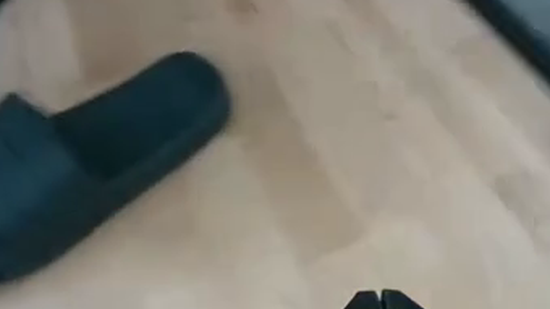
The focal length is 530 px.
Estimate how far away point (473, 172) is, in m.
0.366
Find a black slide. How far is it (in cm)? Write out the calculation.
Position in the image: (52, 164)
Edges: (8, 96), (102, 222)
Apparent span = √((102 − 8)² + (222 − 96)²) = 157 px
Physical span ≈ 9.8 cm
Depth = focal length × physical span / apparent span = 530 × 9.8 / 157 = 33.1 cm
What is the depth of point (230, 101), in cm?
41.4
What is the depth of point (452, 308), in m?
0.313
